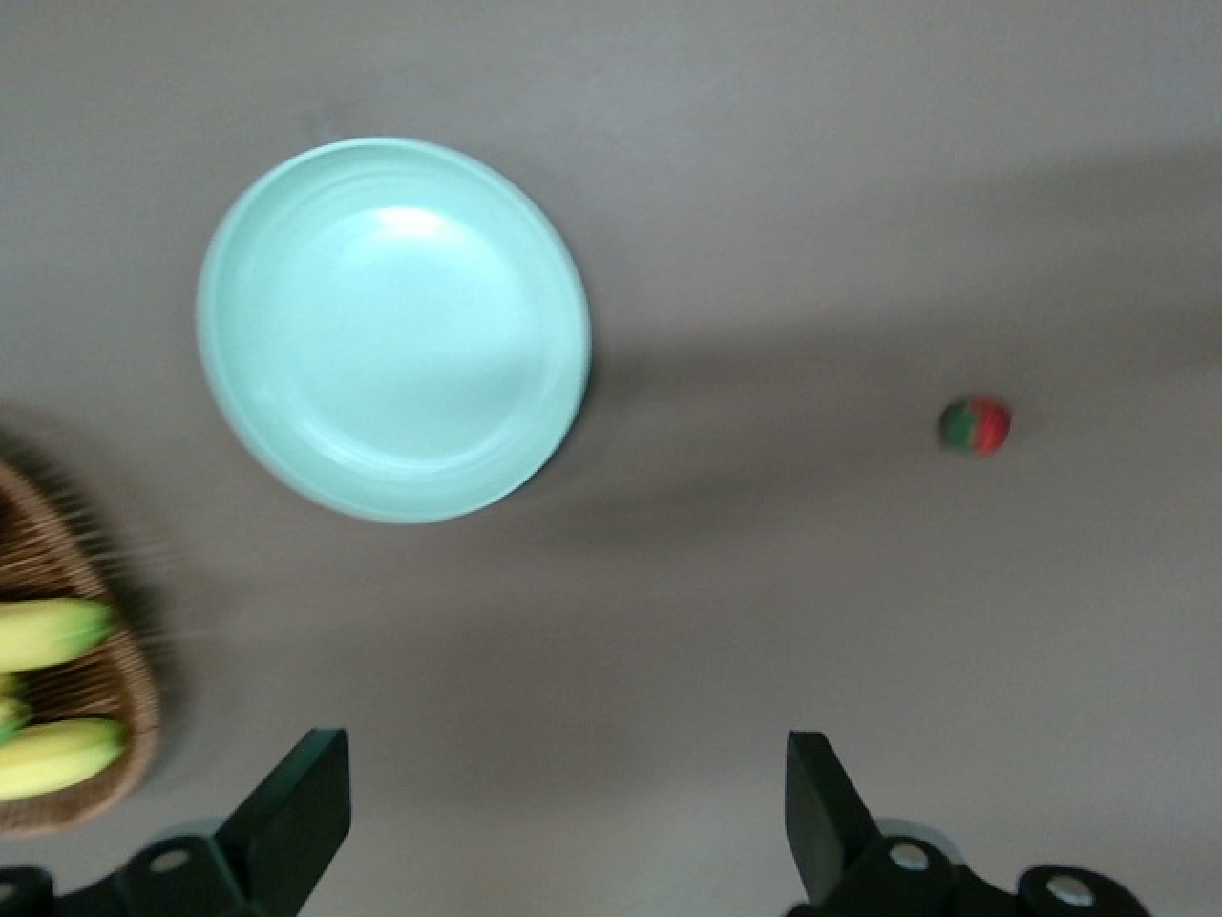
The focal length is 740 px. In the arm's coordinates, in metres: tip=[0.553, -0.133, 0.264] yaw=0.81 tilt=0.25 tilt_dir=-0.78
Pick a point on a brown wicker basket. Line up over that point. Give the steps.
Brown wicker basket: pixel (58, 553)
Where the gripper would land: (599, 418)
Gap right in the image ≈ -0.322 m
Gap up in the image ≈ -0.073 m
Image right, in the arm's axes = (cos(yaw), sin(yaw)) = (cos(0.81), sin(0.81)) = (0.689, 0.724)
Image up, in the arm's axes = (-sin(yaw), cos(yaw)) = (-0.724, 0.689)
Move = gap right * image right + gap up * image up = -0.322 * (0.689, 0.724) + (-0.073) * (-0.724, 0.689) = (-0.169, -0.283) m
Goal = tip + move = (0.553, -0.133) + (-0.169, -0.283) = (0.384, -0.416) m
Distance to move = sqrt((-0.169)^2 + (-0.283)^2) = 0.330 m
Lined up before moving (within 0.02 m)? 0.330 >= 0.02, so no
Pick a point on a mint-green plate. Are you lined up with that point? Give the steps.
Mint-green plate: pixel (396, 319)
Where the gripper would land: (599, 418)
Gap right in the image ≈ -0.109 m
Gap up in the image ≈ 0.058 m
Image right, in the arm's axes = (cos(yaw), sin(yaw)) = (cos(0.81), sin(0.81)) = (0.689, 0.724)
Image up, in the arm's axes = (-sin(yaw), cos(yaw)) = (-0.724, 0.689)
Move = gap right * image right + gap up * image up = -0.109 * (0.689, 0.724) + 0.058 * (-0.724, 0.689) = (-0.117, -0.039) m
Goal = tip + move = (0.553, -0.133) + (-0.117, -0.039) = (0.436, -0.172) m
Distance to move = sqrt((-0.117)^2 + (-0.039)^2) = 0.123 m
Lined up (within 0.02 m)? 0.123 >= 0.02, so no
